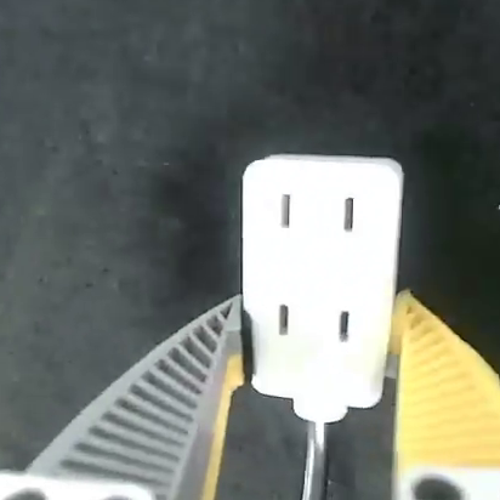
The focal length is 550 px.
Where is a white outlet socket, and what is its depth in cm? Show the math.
Location: (324, 276)
Endpoints: (251, 340), (387, 344)
Span in pixels = √((387 − 251)² + (344 − 340)²) = 136 px
Real span ≈ 2.7 cm
Depth = focal length × real span ÷ span in pixels = 550 × 2.7 ÷ 136 = 10.9 cm
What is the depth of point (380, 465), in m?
0.127
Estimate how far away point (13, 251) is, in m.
0.151
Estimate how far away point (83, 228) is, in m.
0.143
